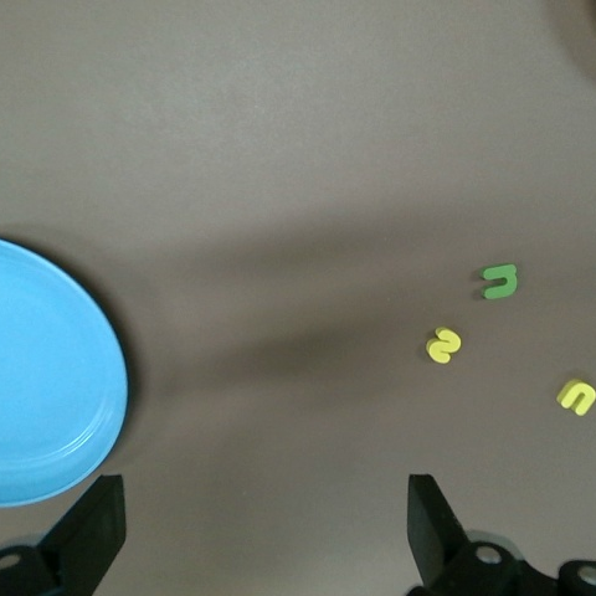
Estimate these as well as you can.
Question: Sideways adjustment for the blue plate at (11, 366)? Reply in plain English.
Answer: The off-center distance of the blue plate at (11, 366) from the gripper centerline is 19cm left.

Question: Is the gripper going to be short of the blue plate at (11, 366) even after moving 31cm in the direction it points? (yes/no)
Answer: no

